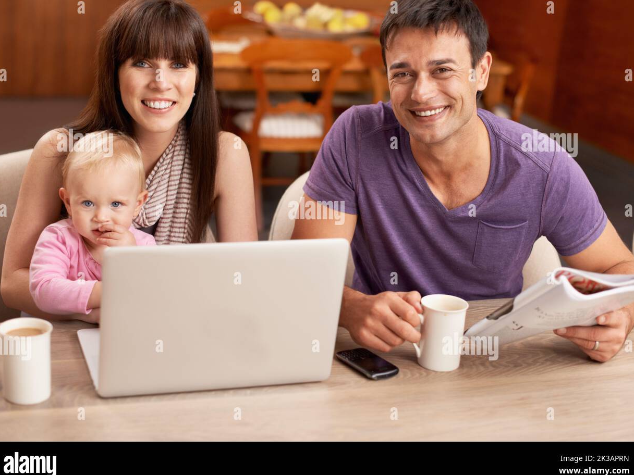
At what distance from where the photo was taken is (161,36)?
61.9 inches

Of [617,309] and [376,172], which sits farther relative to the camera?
[376,172]

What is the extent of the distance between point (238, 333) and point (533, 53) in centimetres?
309

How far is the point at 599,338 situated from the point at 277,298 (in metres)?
0.60

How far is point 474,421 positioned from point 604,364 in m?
0.35

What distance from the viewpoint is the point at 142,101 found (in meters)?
1.60

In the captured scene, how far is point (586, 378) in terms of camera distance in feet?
4.23

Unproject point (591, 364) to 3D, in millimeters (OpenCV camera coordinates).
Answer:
(480, 223, 1342)

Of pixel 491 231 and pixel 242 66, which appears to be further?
pixel 242 66

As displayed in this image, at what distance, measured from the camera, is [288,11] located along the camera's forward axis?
4450 mm

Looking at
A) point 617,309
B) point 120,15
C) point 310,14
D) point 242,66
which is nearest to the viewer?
point 617,309

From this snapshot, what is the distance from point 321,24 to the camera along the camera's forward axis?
4278 millimetres

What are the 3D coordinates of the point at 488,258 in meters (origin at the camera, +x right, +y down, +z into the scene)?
(0.37, 0.05, 1.67)

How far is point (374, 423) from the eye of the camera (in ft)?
3.63

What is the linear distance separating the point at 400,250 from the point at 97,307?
66cm

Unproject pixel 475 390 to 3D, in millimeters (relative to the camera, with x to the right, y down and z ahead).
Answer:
(252, 243, 1218)

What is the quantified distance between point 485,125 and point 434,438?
0.81 m

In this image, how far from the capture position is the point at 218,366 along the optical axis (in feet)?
3.72

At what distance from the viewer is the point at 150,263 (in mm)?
1012

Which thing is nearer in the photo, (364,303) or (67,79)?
(364,303)

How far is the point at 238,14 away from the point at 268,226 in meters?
1.57

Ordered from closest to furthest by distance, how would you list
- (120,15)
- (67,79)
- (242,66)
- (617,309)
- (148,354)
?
(148,354)
(617,309)
(120,15)
(242,66)
(67,79)

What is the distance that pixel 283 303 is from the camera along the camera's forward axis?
109 centimetres
